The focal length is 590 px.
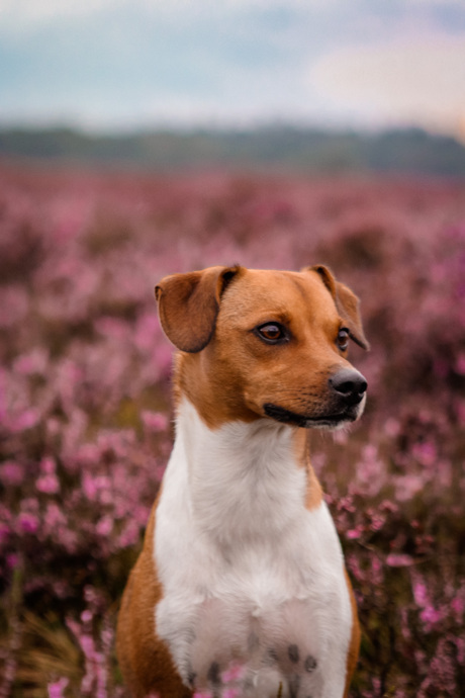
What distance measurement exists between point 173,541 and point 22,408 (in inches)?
114

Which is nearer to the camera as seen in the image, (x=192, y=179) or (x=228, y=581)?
(x=228, y=581)

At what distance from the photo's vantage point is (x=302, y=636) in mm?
2076

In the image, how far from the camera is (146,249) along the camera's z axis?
1022 cm

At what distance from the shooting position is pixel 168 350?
5.91m

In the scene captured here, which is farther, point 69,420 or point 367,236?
point 367,236

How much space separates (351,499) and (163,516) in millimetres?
772

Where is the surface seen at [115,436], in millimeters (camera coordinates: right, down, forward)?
(-786, 589, 4004)

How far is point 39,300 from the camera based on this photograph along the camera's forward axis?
841 cm

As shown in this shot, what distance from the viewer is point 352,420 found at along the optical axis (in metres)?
1.97

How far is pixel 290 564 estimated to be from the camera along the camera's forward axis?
2.11 m

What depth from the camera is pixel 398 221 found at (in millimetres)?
9586

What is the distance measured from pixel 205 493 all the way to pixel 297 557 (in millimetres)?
400

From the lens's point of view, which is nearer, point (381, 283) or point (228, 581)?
point (228, 581)

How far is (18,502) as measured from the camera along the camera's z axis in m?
3.99

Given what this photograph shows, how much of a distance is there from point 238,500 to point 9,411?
300 centimetres

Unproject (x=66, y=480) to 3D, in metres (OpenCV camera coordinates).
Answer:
(-1.14, 0.89, 4.06)

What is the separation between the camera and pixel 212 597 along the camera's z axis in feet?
6.80

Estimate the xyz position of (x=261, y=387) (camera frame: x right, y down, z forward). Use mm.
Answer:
(98, 133, 2025)

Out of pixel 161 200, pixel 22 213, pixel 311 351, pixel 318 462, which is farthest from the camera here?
pixel 161 200

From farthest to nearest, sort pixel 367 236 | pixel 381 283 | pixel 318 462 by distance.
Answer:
1. pixel 367 236
2. pixel 381 283
3. pixel 318 462

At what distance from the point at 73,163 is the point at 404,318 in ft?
95.6

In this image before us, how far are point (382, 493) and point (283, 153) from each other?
45.6m
